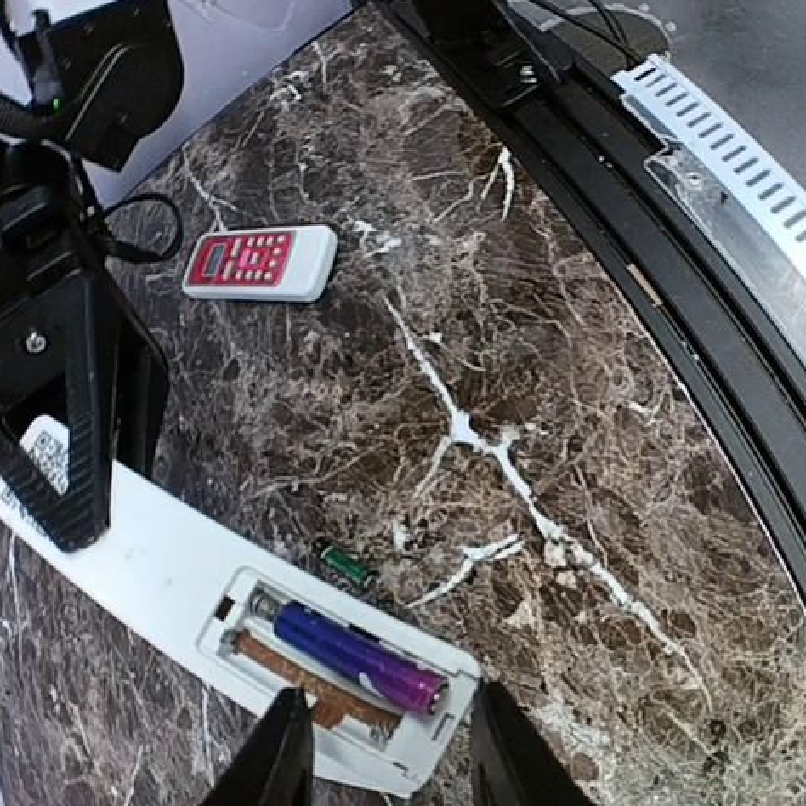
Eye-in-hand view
Q: How far ahead, along the approach direction, is the remote control at pixel (138, 534) from the gripper fingers?
A: about 0.050 m
Q: How far do I need to slide sideways to line up with the remote control at pixel (138, 534)?
A: left by 0.064 m
